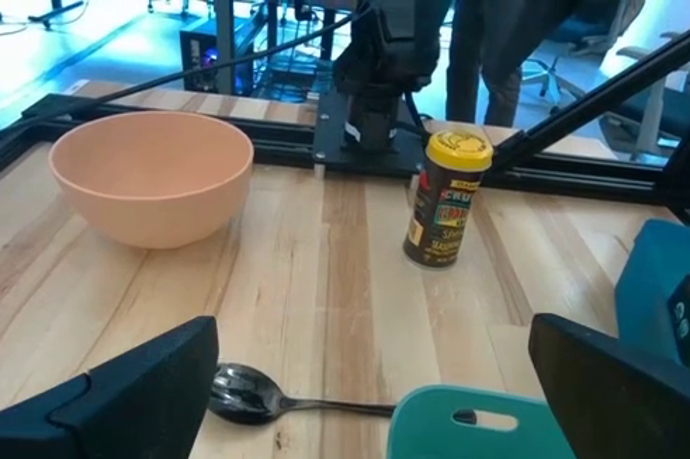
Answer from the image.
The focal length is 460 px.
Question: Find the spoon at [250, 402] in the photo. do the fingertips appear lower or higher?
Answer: The fingertips are higher in the photo.

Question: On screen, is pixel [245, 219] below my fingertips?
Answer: No.

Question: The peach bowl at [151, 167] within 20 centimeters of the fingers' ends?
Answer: no

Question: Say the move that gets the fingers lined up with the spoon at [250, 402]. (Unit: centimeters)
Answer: Roughly 6.2 centimeters to the left and 11.1 centimeters down.

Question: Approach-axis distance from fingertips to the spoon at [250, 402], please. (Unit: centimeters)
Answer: Close to 11.9 centimeters.

